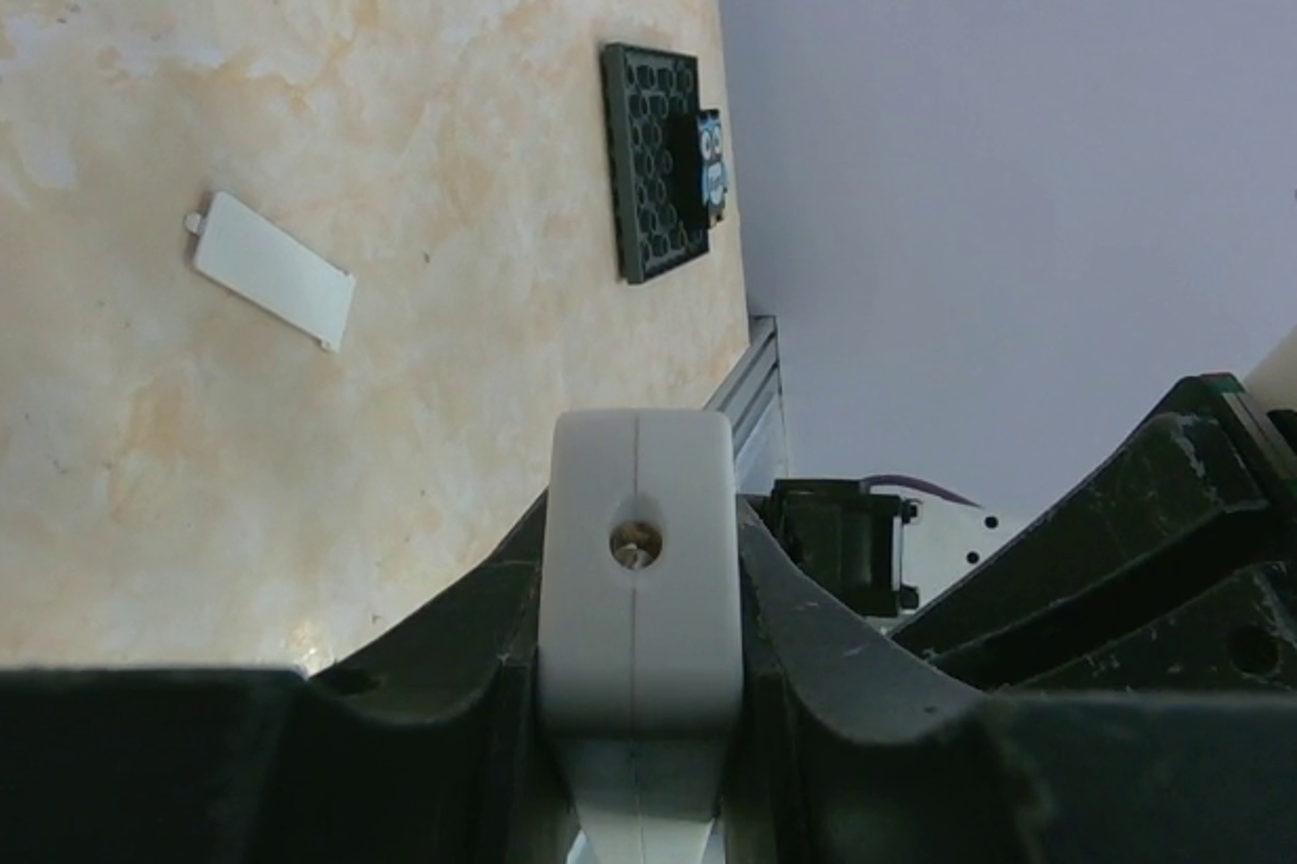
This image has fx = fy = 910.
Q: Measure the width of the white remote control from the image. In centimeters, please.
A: about 2.4 centimetres
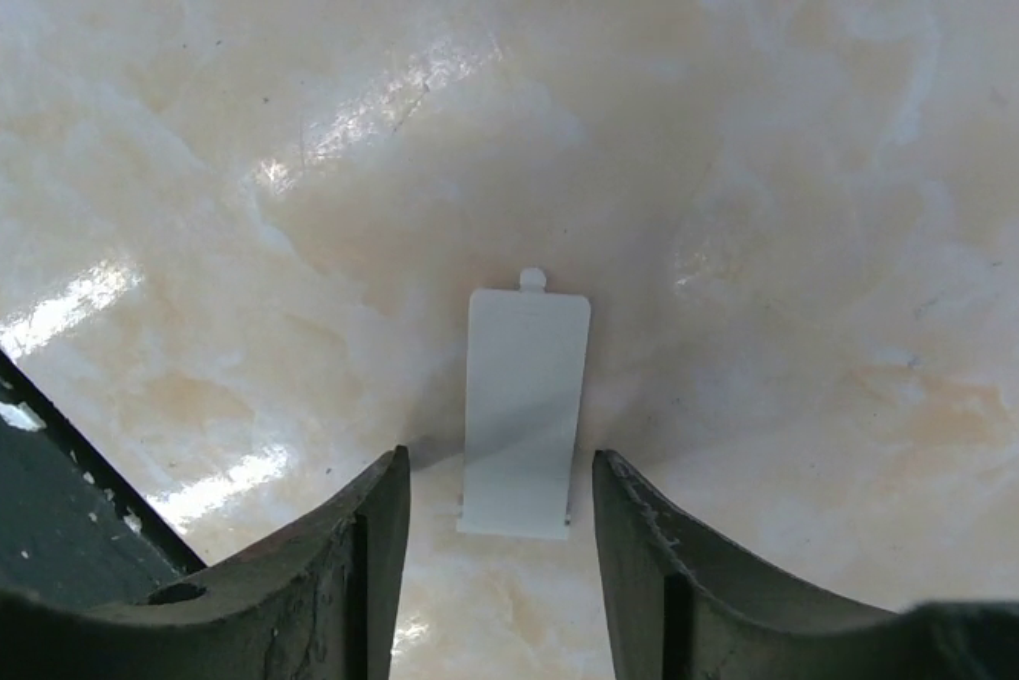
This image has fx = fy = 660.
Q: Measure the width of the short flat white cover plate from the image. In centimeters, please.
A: about 2.5 centimetres
